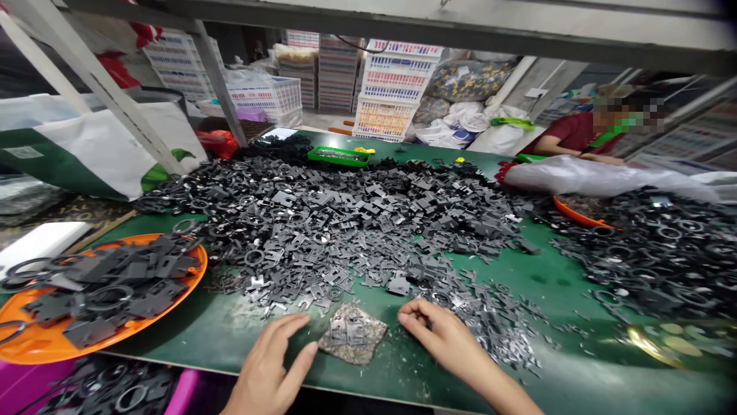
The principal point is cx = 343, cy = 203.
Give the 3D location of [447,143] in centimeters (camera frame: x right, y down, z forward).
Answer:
(121.1, -92.1, 212.5)

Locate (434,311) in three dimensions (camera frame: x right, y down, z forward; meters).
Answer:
(0.127, 0.201, 0.253)

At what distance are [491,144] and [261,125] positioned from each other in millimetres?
2152

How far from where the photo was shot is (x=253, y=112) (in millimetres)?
2108

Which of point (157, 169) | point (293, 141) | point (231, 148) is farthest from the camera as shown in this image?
point (293, 141)

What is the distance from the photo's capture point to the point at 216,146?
2.182ft

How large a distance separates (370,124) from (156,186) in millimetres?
1973

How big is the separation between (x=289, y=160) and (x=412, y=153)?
63.9 cm

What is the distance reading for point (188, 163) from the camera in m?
0.565

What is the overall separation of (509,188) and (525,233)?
0.914ft

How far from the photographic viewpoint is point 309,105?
4.135 m

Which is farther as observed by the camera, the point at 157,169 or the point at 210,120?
the point at 210,120

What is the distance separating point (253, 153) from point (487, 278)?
0.857m

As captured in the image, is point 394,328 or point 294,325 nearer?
point 294,325

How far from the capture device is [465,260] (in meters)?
0.437

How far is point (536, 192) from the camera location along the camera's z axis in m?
0.660

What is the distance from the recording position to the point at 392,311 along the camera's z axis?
328 mm

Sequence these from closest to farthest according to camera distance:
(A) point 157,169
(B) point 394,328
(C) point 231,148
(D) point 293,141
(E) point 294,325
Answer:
(E) point 294,325 → (B) point 394,328 → (A) point 157,169 → (C) point 231,148 → (D) point 293,141

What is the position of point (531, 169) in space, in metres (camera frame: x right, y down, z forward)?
(0.650, -0.153, 0.631)

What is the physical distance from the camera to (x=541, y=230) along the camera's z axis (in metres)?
0.560

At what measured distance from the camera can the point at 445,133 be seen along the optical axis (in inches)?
81.40

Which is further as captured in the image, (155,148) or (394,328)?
(155,148)

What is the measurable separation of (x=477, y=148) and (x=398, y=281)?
2.361 meters
